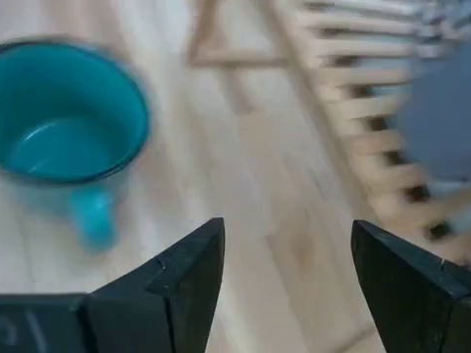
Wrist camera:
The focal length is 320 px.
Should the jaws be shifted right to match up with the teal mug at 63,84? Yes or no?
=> No
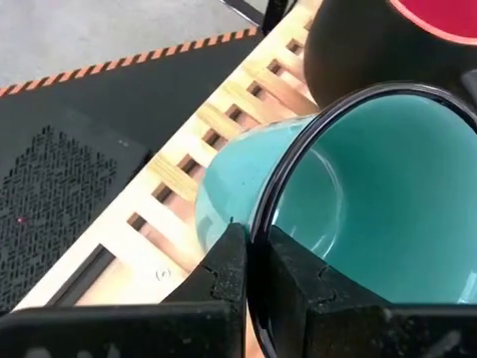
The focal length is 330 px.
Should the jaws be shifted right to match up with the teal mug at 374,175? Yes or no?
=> Yes
